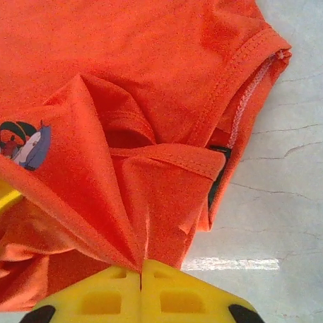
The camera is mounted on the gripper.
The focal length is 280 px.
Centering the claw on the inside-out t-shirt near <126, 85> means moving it 1 centimeter left and 4 centimeters up.
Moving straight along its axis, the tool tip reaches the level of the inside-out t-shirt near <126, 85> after 12 centimeters.
